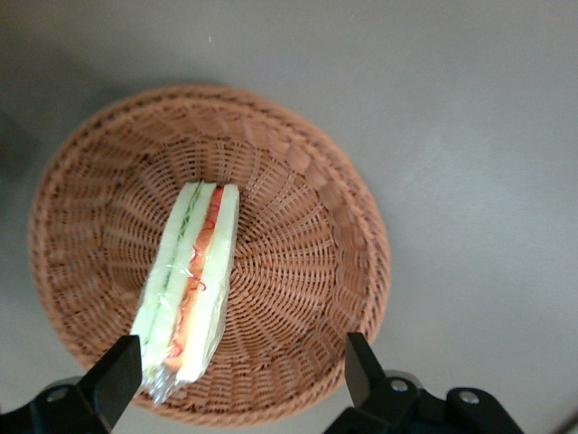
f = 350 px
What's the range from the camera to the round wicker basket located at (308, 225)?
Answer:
Roughly 12.0 inches.
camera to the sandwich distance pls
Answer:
Roughly 9.6 inches.
